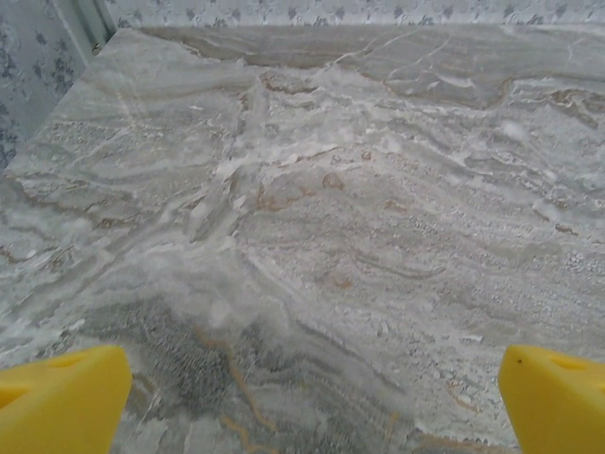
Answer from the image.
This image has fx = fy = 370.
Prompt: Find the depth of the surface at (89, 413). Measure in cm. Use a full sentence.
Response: The surface at (89, 413) appears at a camera distance of 7.7 centimetres.

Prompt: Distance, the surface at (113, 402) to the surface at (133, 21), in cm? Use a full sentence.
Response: The distance from the surface at (113, 402) to the surface at (133, 21) is 46.0 centimetres.

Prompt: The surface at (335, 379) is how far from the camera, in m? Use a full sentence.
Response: The surface at (335, 379) appears at a camera distance of 0.168 metres.

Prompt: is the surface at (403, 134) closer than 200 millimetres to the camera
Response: no

